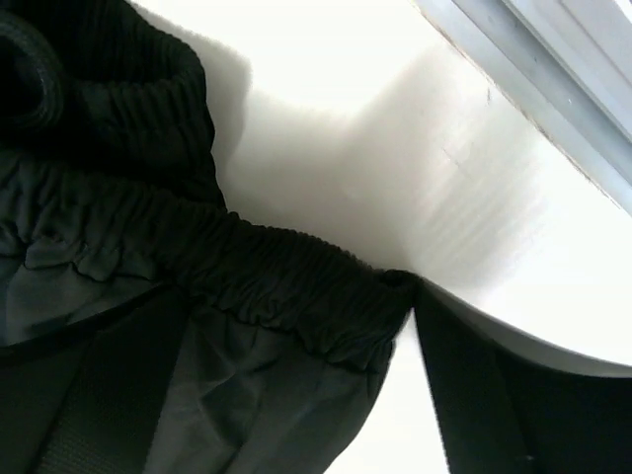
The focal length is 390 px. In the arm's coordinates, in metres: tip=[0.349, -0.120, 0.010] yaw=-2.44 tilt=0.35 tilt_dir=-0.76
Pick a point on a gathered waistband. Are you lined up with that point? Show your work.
Gathered waistband: pixel (286, 281)
Going straight down, the gripper lands at: (298, 282)
Gap right in the image ≈ -0.003 m
Gap up in the image ≈ 0.012 m
Image right, in the arm's axes = (cos(yaw), sin(yaw)) = (cos(-2.44), sin(-2.44)) = (-0.764, -0.645)
Image up, in the arm's axes = (-sin(yaw), cos(yaw)) = (0.645, -0.764)
Move = gap right × image right + gap up × image up = -0.003 × (-0.764, -0.645) + 0.012 × (0.645, -0.764) = (0.010, -0.007) m
Target = tip + move = (0.349, -0.120) + (0.010, -0.007) = (0.359, -0.127) m
Distance to move = √(0.010² + (-0.007)²) = 0.012 m
Lined up (within 0.02 m)? 0.012 < 0.02, so yes
